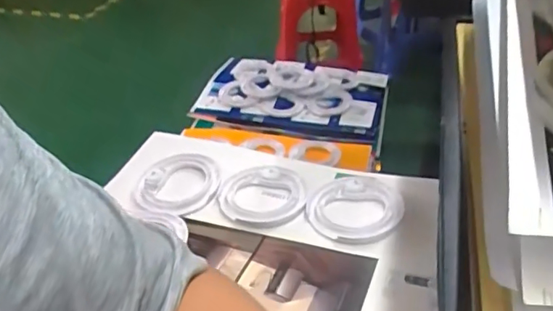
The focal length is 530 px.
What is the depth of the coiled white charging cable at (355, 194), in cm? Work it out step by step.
Endpoints: (305, 209), (404, 209)
True size ≈ 14.2 cm
Size in pixels = 404 − 305 = 99 px
Distance = focal length × true size / size in pixels = 530 × 14.2 / 99 = 76.0 cm
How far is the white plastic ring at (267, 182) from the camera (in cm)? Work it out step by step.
Endpoints: (218, 196), (306, 195)
True size ≈ 13.1 cm
Size in pixels = √((306 − 218)² + (196 − 195)²) = 88 px
Distance = focal length × true size / size in pixels = 530 × 13.1 / 88 = 78.9 cm
